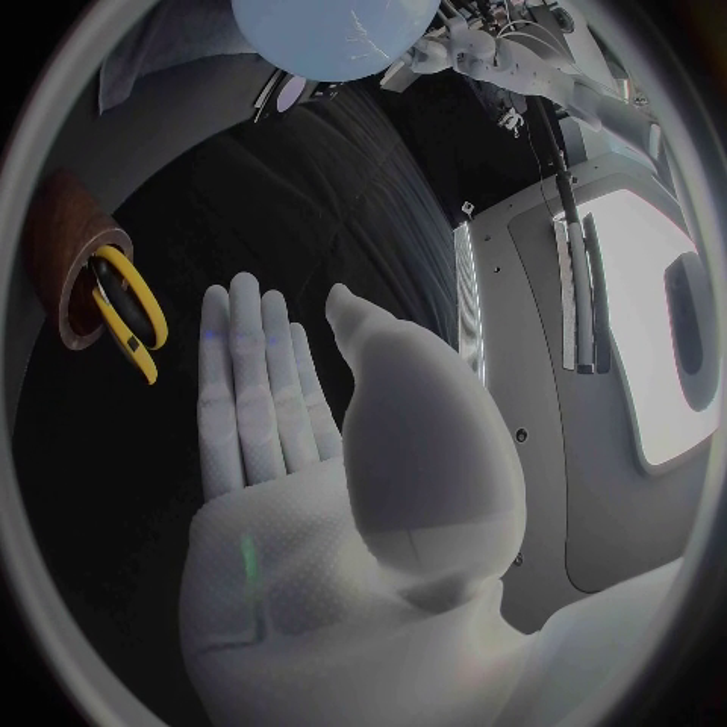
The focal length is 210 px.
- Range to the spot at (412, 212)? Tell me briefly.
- Estimated at 1.5 metres.
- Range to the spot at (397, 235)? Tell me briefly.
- Estimated at 1.2 metres.
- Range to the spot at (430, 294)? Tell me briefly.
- Estimated at 1.5 metres.
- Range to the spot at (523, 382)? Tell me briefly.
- Estimated at 1.2 metres.
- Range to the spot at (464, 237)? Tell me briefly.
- Estimated at 2.2 metres.
